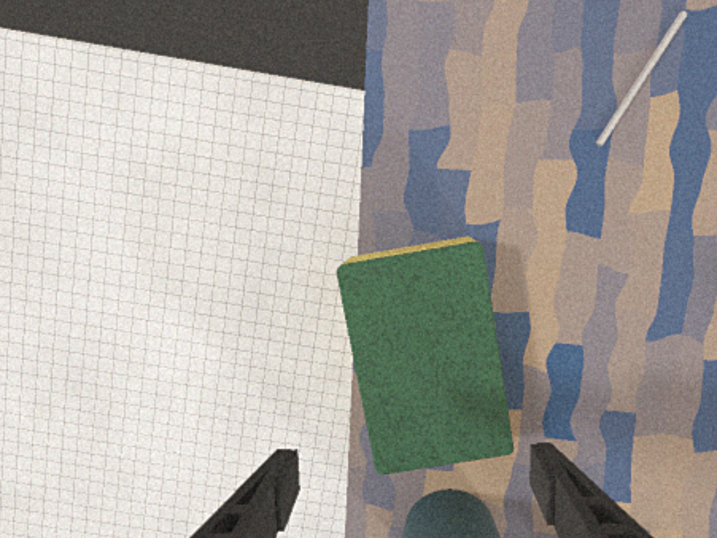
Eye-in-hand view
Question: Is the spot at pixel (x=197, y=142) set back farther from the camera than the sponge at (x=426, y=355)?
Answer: yes

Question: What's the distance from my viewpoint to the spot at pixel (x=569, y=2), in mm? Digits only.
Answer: 203

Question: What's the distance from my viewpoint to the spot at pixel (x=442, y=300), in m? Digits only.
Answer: 0.198

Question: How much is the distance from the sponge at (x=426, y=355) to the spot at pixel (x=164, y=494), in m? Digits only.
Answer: 0.179

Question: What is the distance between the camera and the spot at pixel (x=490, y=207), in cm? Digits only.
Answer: 22.3

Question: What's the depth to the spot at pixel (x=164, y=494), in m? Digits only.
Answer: 0.271

